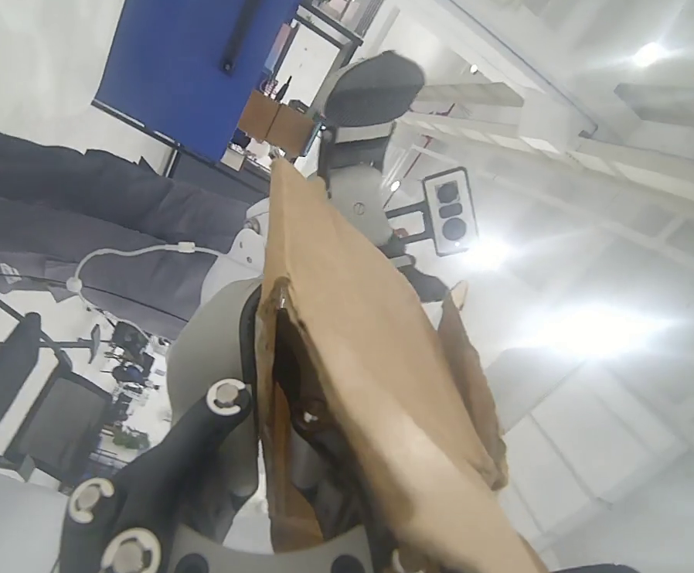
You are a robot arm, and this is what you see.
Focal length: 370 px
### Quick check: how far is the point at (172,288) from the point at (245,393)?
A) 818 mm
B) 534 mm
A

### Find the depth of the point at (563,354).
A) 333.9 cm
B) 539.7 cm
B

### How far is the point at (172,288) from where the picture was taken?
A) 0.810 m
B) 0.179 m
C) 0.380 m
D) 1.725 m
A

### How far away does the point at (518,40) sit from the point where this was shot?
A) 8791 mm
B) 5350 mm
B

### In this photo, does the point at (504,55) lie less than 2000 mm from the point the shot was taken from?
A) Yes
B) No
B

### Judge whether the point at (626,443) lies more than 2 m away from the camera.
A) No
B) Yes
B

